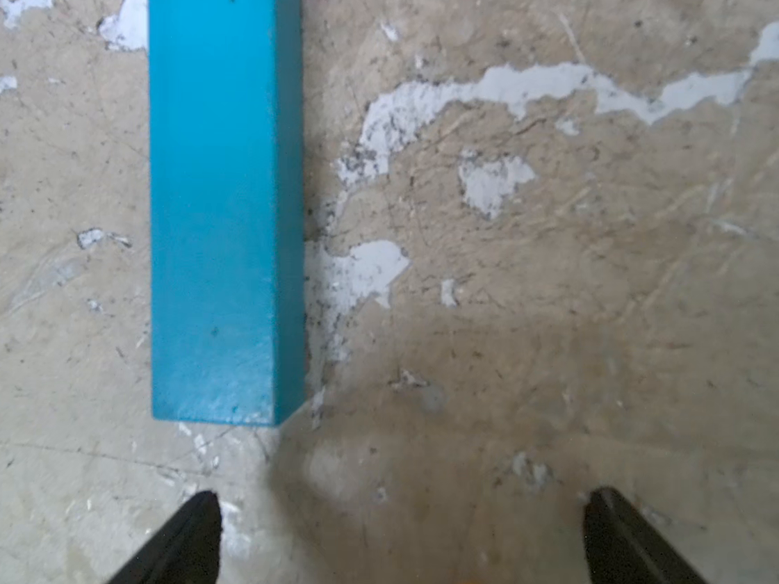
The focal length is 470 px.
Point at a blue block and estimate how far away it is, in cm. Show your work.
Location: (224, 3)
Opposite edges: (151, 189), (301, 188)
Size in the image = √((301 - 151)² + (189 - 188)²) = 150 px
True size ≈ 3.2 cm
Distance from the camera = focal length × true size / size in the image = 470 × 3.2 / 150 = 10.0 cm
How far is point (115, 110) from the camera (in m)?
0.118
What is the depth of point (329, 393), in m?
0.108
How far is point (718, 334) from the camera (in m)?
0.094
